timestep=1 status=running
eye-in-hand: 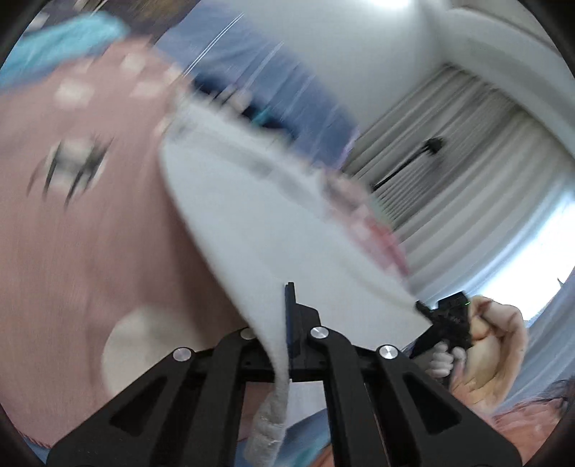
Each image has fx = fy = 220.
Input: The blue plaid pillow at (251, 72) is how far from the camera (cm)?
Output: 93.2
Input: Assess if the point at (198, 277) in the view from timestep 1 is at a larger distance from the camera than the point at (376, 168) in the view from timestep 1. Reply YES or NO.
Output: NO
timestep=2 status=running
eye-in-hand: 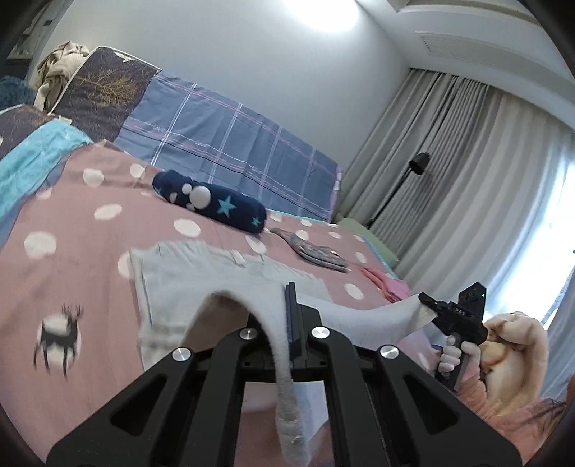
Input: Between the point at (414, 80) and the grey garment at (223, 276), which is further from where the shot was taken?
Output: point at (414, 80)
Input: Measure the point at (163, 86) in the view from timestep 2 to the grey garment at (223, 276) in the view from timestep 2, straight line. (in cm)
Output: 111.4
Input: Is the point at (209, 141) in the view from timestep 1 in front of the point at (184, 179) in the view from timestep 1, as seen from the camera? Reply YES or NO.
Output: NO
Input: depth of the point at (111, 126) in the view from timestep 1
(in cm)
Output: 17.7
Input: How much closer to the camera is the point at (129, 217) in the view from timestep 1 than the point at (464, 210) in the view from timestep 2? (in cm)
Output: 96.8
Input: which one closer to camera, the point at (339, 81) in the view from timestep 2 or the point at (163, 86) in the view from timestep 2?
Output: point at (163, 86) in the view from timestep 2
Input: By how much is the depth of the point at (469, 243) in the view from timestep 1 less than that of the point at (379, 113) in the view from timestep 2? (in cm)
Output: 61.5
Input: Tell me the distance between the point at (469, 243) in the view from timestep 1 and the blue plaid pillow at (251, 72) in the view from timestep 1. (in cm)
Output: 169.4
